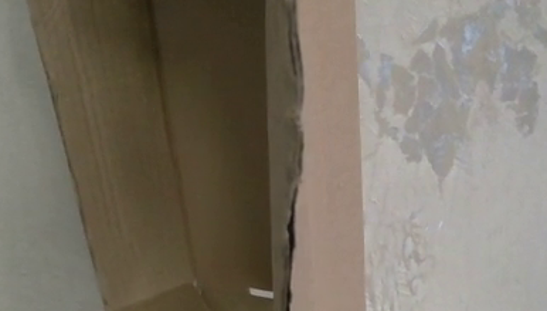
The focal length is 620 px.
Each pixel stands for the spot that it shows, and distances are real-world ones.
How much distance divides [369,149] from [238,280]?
13.7 centimetres

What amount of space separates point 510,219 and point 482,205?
1.27 inches

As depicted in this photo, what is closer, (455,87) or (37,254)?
(37,254)

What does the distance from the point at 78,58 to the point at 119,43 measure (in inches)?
0.65

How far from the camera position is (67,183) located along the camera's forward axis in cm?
28.3

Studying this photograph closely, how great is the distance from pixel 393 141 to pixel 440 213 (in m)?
0.063

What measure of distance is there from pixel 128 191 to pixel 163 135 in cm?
2.8

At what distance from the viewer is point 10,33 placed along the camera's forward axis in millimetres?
269

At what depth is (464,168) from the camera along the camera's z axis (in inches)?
15.90

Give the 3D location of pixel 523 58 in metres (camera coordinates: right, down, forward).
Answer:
(0.172, -0.066, 0.425)

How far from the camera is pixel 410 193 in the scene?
383 millimetres

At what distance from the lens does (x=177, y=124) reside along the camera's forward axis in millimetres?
254

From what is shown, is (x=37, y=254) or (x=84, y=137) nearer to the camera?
(x=84, y=137)

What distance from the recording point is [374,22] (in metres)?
0.361

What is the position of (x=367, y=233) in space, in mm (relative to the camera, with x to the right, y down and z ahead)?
(57, 47, 368)

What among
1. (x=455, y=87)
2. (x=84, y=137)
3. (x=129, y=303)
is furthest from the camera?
(x=455, y=87)

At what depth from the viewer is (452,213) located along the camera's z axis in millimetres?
402

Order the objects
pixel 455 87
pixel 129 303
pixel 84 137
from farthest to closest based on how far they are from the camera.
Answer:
pixel 455 87 > pixel 129 303 > pixel 84 137

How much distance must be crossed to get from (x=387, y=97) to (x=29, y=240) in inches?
8.40

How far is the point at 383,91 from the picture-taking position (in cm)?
36.7

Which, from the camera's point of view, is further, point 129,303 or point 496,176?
point 496,176

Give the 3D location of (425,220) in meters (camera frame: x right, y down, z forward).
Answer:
(0.098, 0.042, 0.391)

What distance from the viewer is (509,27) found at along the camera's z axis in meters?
0.415
